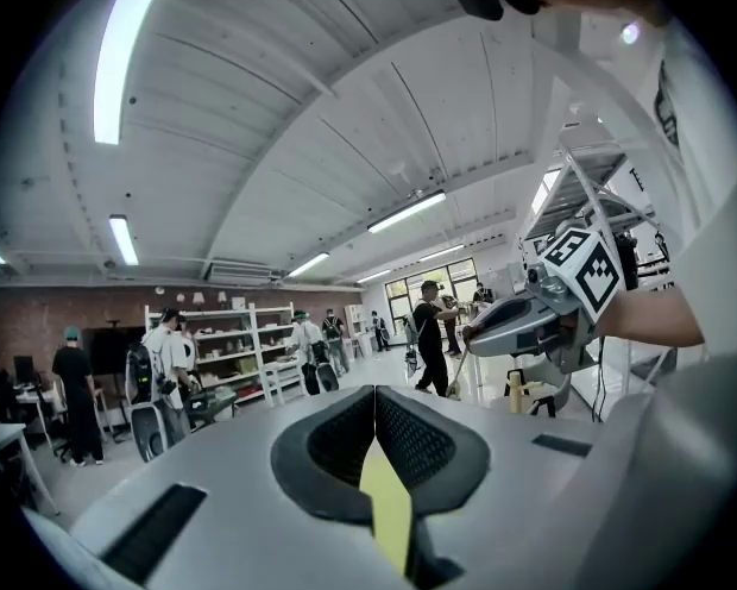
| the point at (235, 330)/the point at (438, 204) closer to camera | The point at (438, 204) |
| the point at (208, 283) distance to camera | 3.15 metres |
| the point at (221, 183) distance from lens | 1.46 metres |
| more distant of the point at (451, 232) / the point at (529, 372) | The point at (451, 232) |
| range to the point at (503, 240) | 4.46 metres |
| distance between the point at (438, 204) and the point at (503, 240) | 3.21 metres |
